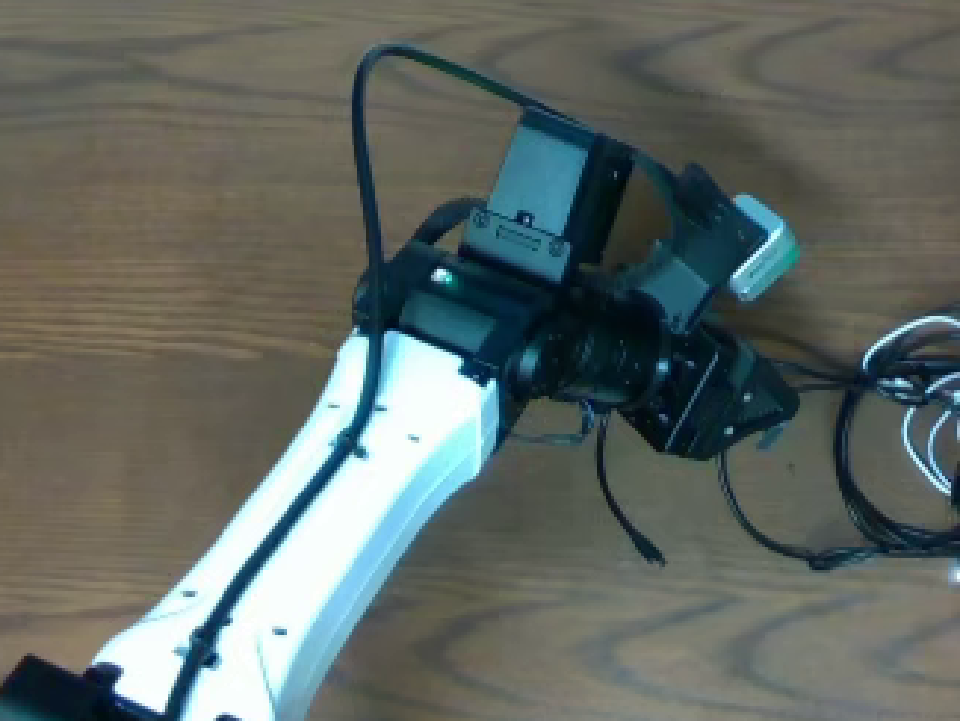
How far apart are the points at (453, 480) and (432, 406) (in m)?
0.041
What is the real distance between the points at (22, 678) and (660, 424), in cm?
34.0
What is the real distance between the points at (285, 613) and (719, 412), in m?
0.288
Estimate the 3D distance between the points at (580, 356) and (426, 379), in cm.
13.3
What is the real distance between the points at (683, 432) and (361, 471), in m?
0.221
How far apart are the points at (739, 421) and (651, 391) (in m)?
0.066
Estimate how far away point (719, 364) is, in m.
0.658
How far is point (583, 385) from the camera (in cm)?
65.7
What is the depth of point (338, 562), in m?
0.471
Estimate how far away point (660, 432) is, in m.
0.682
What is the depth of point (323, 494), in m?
0.483
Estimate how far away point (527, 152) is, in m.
0.593
